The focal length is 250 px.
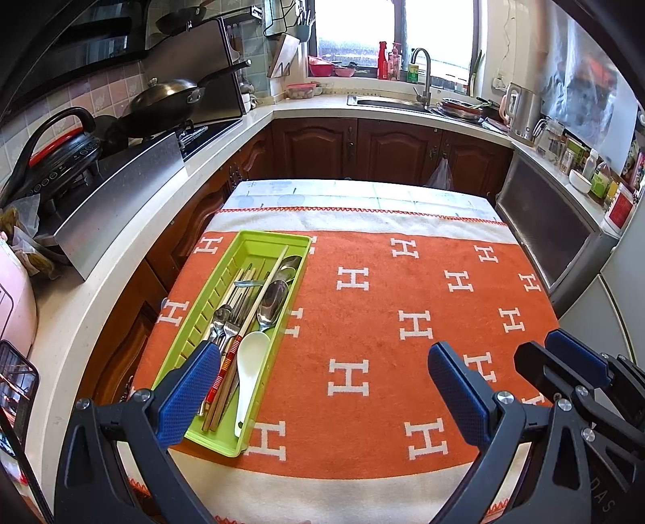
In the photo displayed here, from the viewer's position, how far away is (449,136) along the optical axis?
832mm

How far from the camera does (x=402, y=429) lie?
8.66 inches

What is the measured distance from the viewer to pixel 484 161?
2.869 ft

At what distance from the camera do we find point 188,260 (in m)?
0.398

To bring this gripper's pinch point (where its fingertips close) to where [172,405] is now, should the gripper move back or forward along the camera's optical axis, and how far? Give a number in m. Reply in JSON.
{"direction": "back", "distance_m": 0.065}

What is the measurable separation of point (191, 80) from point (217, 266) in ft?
2.126

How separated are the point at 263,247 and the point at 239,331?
0.485 feet

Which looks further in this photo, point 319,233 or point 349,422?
point 319,233

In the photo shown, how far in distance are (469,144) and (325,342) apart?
3.493ft

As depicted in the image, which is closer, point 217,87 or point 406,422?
point 406,422

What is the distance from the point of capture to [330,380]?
26.4 centimetres

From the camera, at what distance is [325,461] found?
201mm

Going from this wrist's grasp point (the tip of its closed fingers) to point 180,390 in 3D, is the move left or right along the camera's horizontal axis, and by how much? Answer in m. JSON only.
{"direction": "left", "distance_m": 0.051}

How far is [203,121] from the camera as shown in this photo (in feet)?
2.649

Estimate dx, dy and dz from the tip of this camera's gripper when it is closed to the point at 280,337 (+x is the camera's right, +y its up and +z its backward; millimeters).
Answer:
(-47, -39, -153)

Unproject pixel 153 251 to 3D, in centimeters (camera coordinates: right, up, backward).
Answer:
(-29.7, 4.0, -36.8)

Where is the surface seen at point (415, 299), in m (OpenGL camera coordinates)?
(0.136, -0.037, -0.337)

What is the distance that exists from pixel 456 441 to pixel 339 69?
1.650 metres

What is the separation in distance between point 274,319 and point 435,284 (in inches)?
9.54

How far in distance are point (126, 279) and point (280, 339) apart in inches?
9.76

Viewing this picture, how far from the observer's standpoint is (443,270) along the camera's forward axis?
373 millimetres

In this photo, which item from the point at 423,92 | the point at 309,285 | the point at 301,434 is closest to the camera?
the point at 301,434

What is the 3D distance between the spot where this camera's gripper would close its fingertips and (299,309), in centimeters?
20.2

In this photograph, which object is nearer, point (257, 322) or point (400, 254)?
point (257, 322)

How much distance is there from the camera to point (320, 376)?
0.268 meters

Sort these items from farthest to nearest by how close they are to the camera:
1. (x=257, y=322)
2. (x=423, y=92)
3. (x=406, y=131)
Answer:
(x=423, y=92) → (x=406, y=131) → (x=257, y=322)

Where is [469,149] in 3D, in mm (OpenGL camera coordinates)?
(658, 549, -853)
